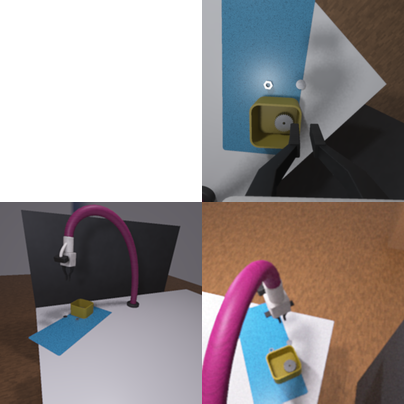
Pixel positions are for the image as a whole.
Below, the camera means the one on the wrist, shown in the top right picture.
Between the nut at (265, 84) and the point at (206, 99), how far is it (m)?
0.166 meters.
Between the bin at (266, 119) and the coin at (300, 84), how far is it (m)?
0.136 meters.
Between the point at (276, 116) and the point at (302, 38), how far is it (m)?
0.209 meters.
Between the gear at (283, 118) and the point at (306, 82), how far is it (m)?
0.114 meters.
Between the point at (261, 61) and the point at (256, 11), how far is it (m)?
0.109 meters.
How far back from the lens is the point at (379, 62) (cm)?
122.1 centimeters.
